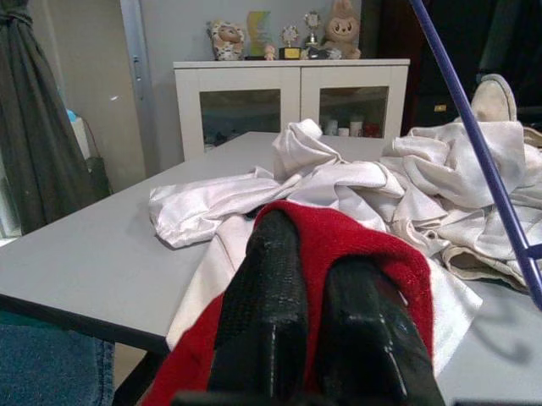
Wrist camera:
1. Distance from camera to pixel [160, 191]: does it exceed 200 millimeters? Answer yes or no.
Yes.
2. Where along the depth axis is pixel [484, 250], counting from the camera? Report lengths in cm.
The camera is 26.5 centimeters from pixel [484, 250].
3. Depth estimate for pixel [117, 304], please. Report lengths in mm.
I'd estimate 246 millimeters.
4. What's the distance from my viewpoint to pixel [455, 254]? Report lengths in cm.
Maybe 26.9 centimeters.
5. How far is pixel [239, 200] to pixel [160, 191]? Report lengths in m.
About 0.109 meters, straight-line.
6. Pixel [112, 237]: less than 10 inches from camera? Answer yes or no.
No.
